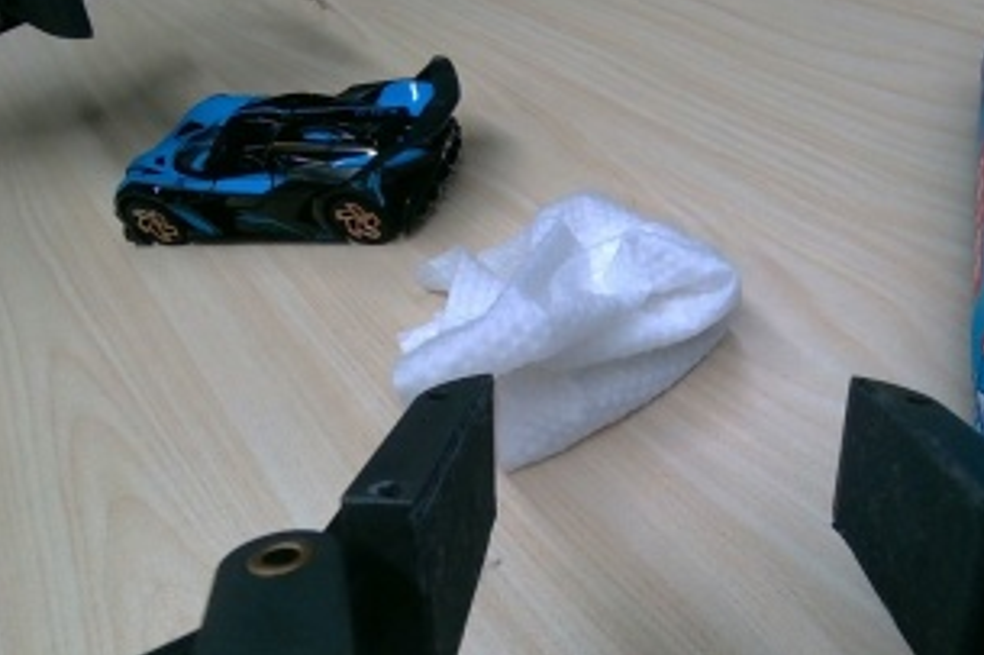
Input: If the gripper were lined up over the wipe at (x=588, y=308) but meant to reach the car at (x=301, y=166), which way should it shift in the image, left or right?
Output: left
Input: Does the wipe at (x=588, y=308) fall short of being as far from the camera as the car at (x=301, y=166)?
Output: yes
Input: Which side of the car at (x=301, y=166), left or right from the camera's view, is farther from the wipe at (x=588, y=308) for a hand to reach in?
Output: left
Input: Which statement about distance from the camera is false: the car at (x=301, y=166) is nearer or the wipe at (x=588, y=308) is nearer?
Output: the car is nearer
